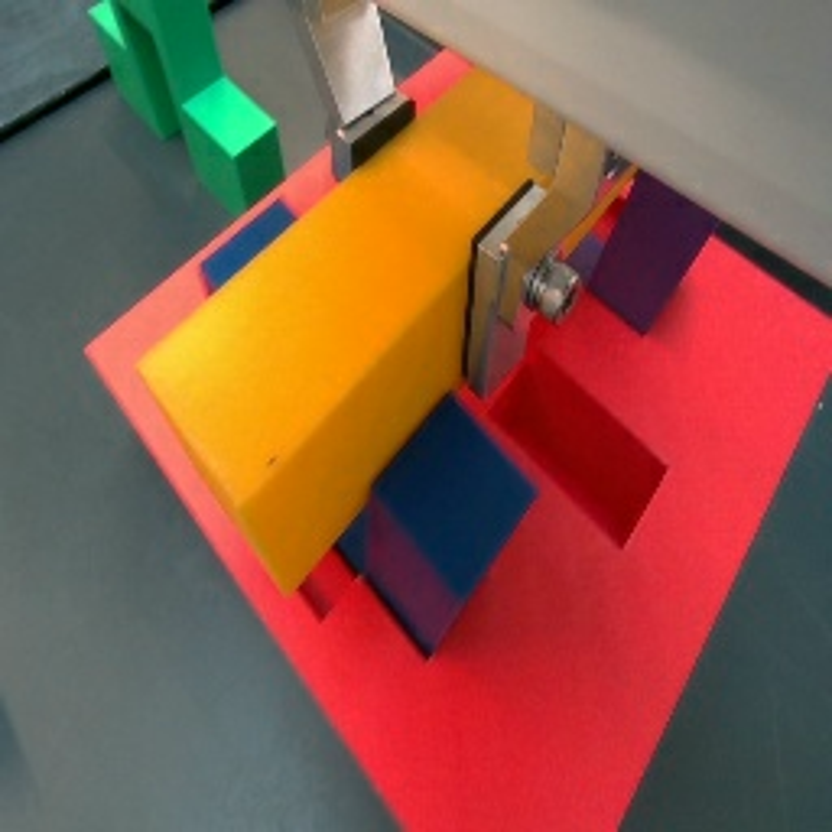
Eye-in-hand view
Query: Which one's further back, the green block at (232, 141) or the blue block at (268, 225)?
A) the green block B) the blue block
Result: A) the green block
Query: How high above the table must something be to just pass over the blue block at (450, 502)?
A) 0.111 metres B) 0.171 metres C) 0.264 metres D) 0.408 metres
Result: A) 0.111 metres
